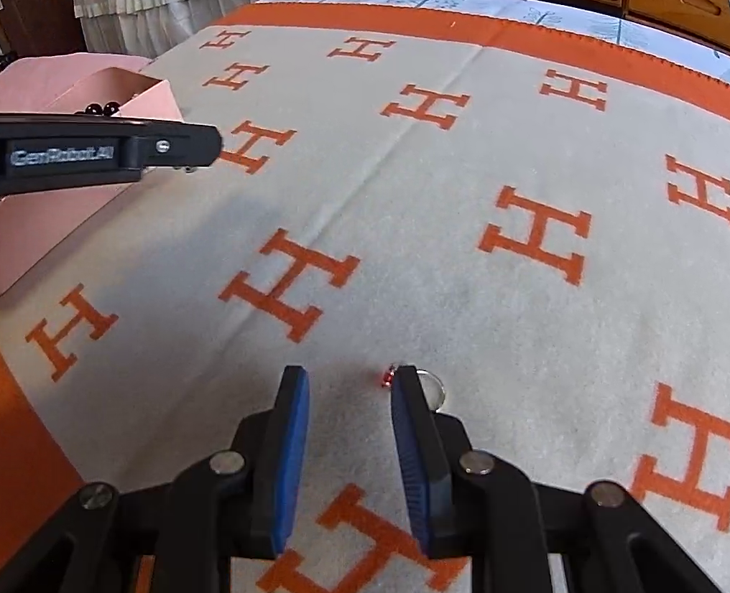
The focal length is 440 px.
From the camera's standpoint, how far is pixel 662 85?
0.25 metres

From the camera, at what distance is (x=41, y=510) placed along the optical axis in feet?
0.41

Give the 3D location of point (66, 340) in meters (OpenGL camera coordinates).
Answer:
(-0.143, -0.024, -0.176)

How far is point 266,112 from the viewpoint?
27.1 cm

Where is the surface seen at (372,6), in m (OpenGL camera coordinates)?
(0.011, 0.304, -0.392)

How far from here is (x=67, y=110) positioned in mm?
275

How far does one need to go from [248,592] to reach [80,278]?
0.18m

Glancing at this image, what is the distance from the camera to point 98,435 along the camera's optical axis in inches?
5.75

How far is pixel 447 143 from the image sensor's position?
0.739ft

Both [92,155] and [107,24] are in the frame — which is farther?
[107,24]

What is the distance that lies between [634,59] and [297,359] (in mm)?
354

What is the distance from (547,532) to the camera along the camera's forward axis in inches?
2.69

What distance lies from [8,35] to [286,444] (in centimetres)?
341.0

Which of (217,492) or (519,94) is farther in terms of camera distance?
(519,94)

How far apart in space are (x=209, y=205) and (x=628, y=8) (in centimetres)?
93.6

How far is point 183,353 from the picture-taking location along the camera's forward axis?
0.543 ft

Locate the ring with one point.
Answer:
(430, 385)

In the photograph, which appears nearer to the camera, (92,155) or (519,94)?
(92,155)
